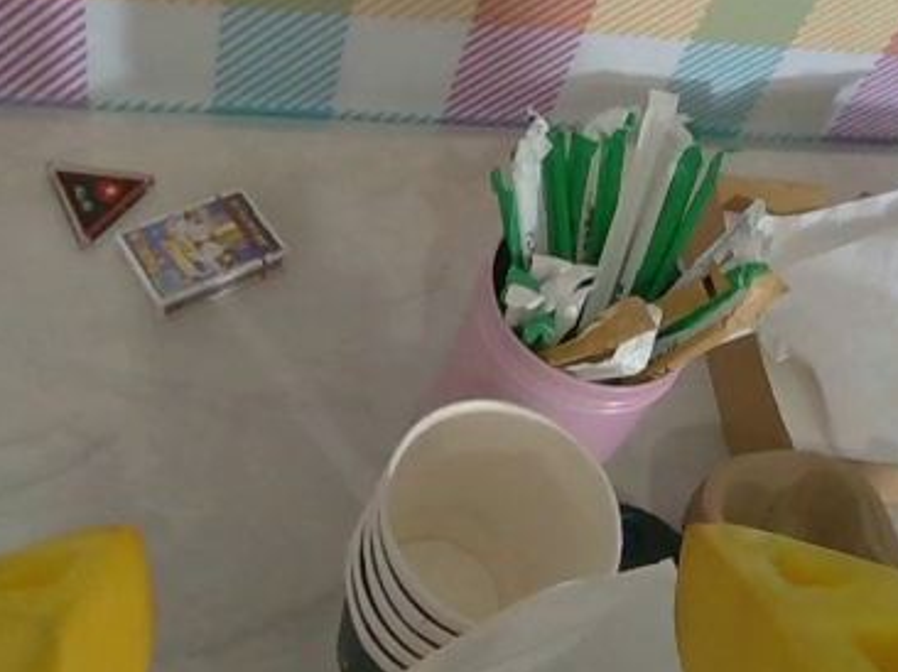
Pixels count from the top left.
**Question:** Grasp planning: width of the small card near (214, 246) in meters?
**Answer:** 0.086 meters

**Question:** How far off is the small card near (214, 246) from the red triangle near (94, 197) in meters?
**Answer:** 0.087 meters

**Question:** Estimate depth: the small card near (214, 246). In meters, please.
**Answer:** 0.587 meters

